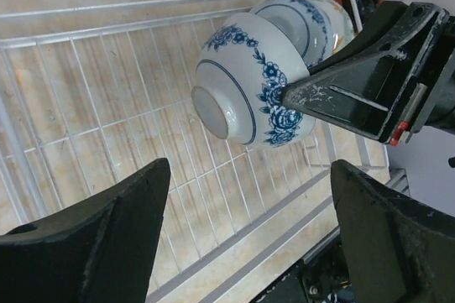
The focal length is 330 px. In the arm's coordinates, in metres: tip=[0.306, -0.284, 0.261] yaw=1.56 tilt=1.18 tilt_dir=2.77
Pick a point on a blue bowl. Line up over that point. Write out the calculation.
Blue bowl: pixel (248, 80)
Going straight down, the gripper lands at: (100, 176)
Gap right in the picture ~ 0.037 m
Gap up in the picture ~ 0.061 m
Picture right, in the arm's axes = (cos(yaw), sin(yaw)) = (cos(1.56), sin(1.56)) = (0.011, 1.000)
Picture up, in the arm's axes = (-sin(yaw), cos(yaw)) = (-1.000, 0.011)
Move = gap right * picture right + gap up * picture up = 0.037 * (0.011, 1.000) + 0.061 * (-1.000, 0.011) = (-0.061, 0.038) m
Goal = tip + move = (0.306, -0.284) + (-0.061, 0.038) = (0.245, -0.246) m
Length of the move = sqrt((-0.061)**2 + 0.038**2) = 0.072 m
Lined up before the move (within 0.02 m)? 0.072 >= 0.02, so no
